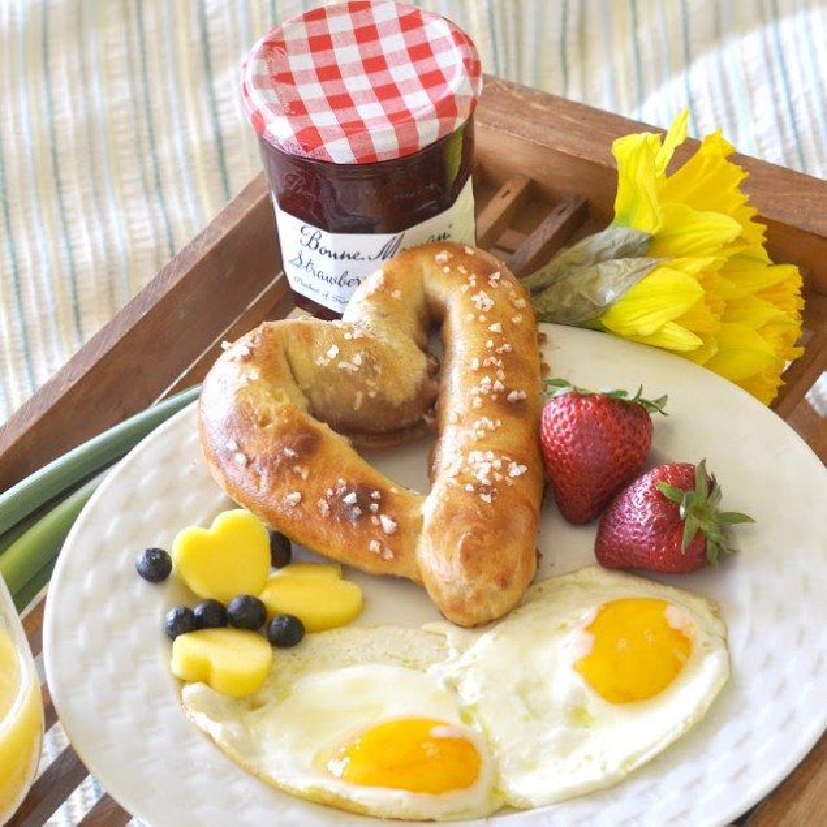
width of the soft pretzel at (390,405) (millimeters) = 117
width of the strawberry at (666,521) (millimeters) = 35
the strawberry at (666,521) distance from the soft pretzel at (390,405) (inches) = 4.5
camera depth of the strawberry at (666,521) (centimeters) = 75.4
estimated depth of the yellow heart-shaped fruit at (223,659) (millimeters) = 738
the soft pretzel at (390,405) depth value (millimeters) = 810
